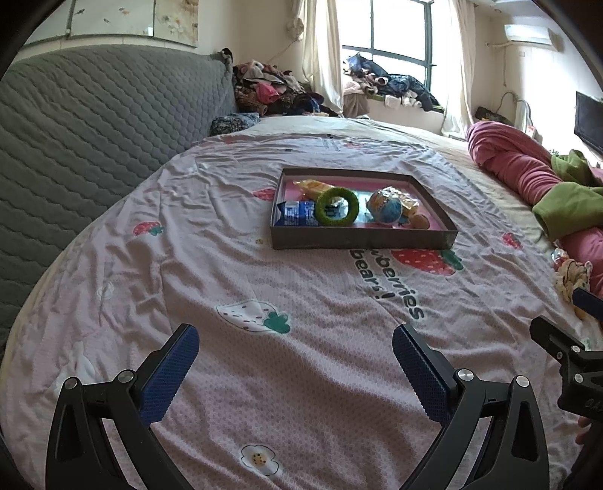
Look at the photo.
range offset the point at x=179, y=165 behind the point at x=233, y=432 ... 45 cm.
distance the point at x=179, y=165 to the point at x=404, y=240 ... 62 cm.
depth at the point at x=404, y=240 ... 32 cm.
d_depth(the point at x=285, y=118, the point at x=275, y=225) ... 101 cm.
